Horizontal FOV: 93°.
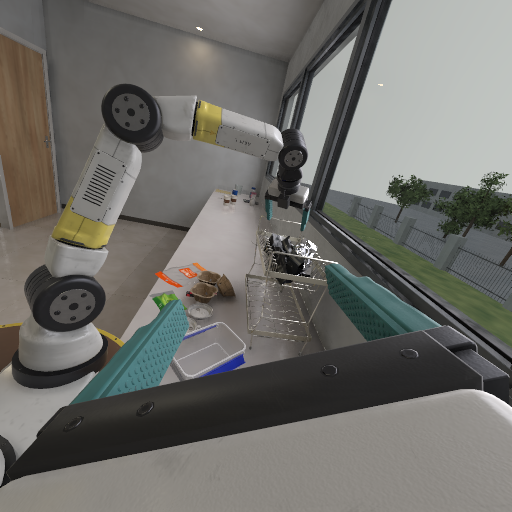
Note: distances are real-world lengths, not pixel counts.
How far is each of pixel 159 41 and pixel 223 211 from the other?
2548 millimetres

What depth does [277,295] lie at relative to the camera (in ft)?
4.019

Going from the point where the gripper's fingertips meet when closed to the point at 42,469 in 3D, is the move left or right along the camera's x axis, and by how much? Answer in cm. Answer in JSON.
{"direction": "left", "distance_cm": 4.9}

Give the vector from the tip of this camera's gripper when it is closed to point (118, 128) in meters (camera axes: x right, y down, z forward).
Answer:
(-0.256, -0.269, 0.264)

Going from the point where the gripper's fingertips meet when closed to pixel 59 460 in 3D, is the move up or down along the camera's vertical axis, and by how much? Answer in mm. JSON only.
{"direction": "down", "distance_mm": 16}

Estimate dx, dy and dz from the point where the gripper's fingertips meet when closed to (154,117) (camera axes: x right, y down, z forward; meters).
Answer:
(-0.194, -0.297, 0.276)

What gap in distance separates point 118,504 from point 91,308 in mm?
566

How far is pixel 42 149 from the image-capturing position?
124.72 inches

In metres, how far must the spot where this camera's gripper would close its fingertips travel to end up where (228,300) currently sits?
0.931

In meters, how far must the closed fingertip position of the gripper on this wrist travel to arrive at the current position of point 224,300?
0.926

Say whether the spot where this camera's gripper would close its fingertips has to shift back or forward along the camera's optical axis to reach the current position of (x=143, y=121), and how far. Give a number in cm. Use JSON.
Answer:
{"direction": "forward", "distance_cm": 27.1}

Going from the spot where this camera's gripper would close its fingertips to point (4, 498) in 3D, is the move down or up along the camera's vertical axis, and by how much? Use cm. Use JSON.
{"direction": "down", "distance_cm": 1.8}

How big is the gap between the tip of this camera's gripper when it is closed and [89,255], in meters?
0.450

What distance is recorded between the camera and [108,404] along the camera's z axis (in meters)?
0.070

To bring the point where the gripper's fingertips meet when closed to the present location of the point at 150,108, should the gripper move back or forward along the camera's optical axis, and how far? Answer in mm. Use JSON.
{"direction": "forward", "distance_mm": 272}

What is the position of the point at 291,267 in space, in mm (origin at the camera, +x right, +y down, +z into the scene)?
(123, 40, 832)

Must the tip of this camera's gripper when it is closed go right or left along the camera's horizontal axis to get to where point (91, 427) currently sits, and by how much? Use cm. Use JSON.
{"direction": "left", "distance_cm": 4.3}

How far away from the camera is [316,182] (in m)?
1.360

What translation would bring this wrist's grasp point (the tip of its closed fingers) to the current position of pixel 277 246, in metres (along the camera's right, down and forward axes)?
(0.087, -0.069, 0.775)

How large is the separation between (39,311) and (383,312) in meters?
0.568
